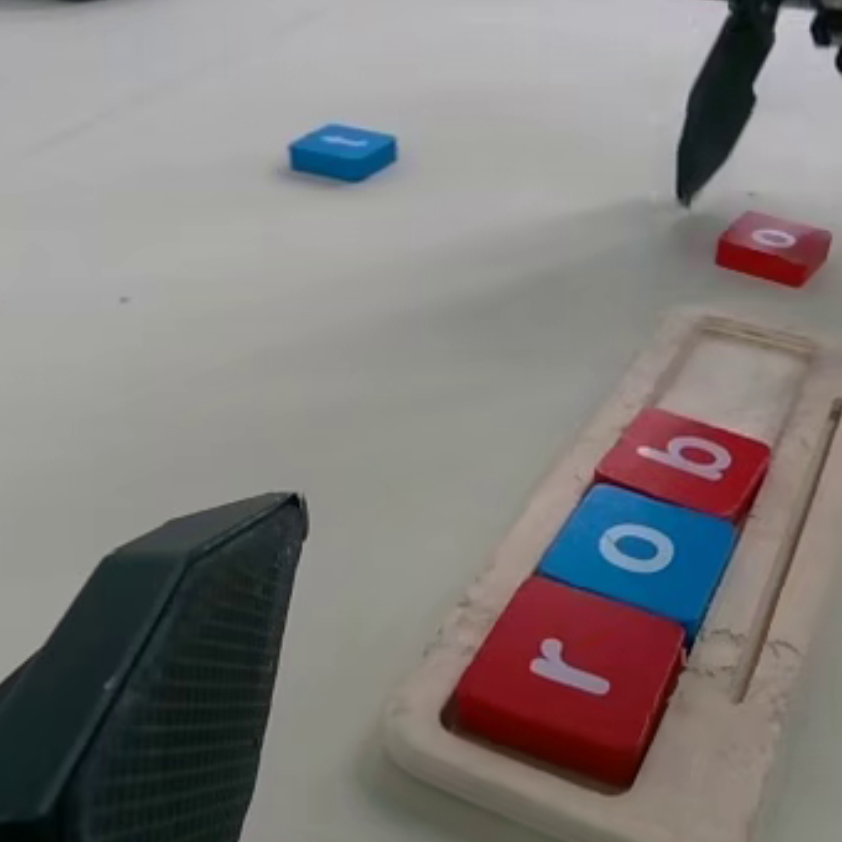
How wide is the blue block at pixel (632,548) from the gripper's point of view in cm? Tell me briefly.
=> It's about 3.5 cm across.
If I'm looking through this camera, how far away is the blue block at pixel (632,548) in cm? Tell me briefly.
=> 20.2 cm from the camera.
